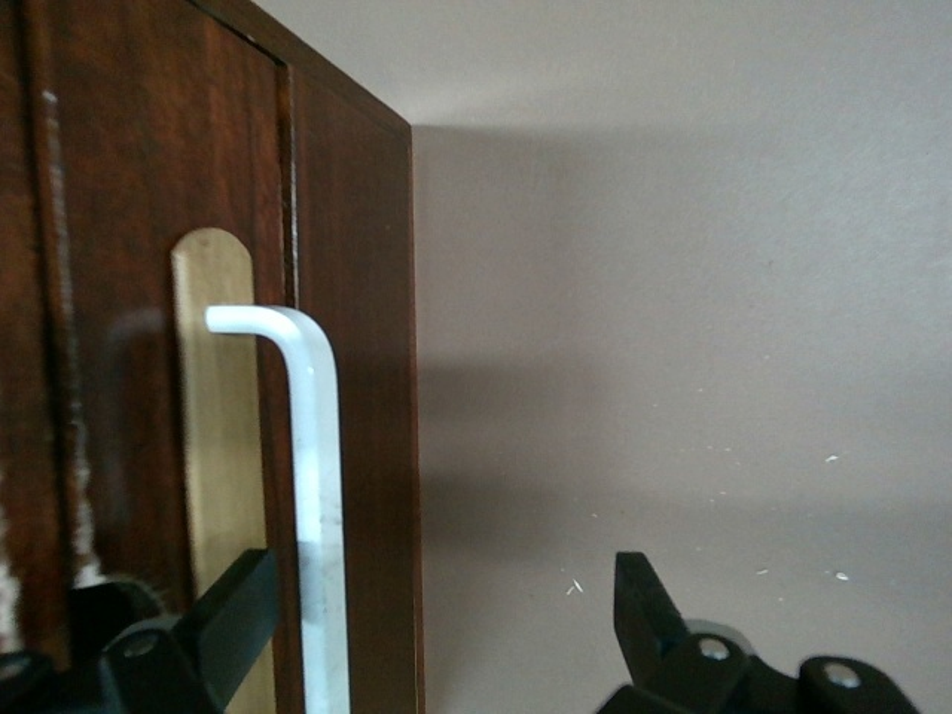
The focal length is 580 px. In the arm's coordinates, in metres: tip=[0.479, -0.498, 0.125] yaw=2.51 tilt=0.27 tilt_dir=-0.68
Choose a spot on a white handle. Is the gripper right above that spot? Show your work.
White handle: pixel (289, 327)
Where the gripper would land: (532, 464)
Gap right in the image ≈ -0.032 m
Gap up in the image ≈ 0.073 m
Image right, in the arm's axes = (cos(yaw), sin(yaw)) = (cos(2.51), sin(2.51)) = (-0.807, 0.590)
Image up, in the arm's axes = (-sin(yaw), cos(yaw)) = (-0.590, -0.807)
Move = gap right × image right + gap up × image up = -0.032 × (-0.807, 0.590) + 0.073 × (-0.590, -0.807) = (-0.017, -0.078) m
Goal = tip + move = (0.479, -0.498) + (-0.017, -0.078) = (0.462, -0.576) m
Distance to move = √((-0.017)² + (-0.078)²) = 0.080 m
Lined up (within 0.02 m)? 0.080 ≥ 0.02, so no
